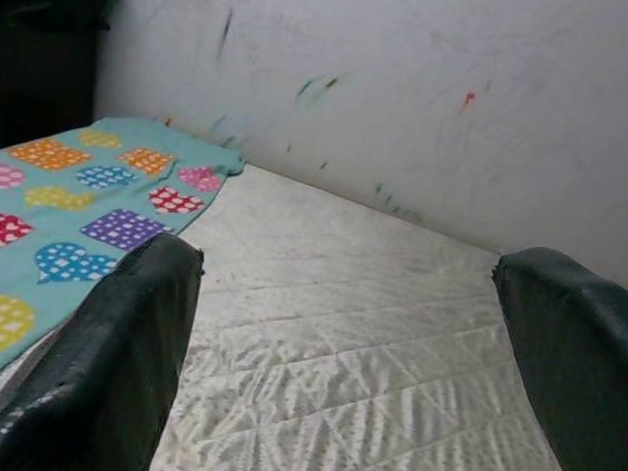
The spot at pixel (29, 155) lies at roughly 40.3 inches from the camera.
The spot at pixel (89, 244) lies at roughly 31.7 inches from the camera.
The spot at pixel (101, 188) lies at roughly 38.9 inches from the camera.
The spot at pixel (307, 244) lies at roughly 41.4 inches from the camera.
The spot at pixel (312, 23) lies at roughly 50.1 inches from the camera.
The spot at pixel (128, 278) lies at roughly 2.9 inches from the camera.
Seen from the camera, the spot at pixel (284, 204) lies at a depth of 47.8 inches.
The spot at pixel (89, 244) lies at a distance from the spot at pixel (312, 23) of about 33.9 inches.
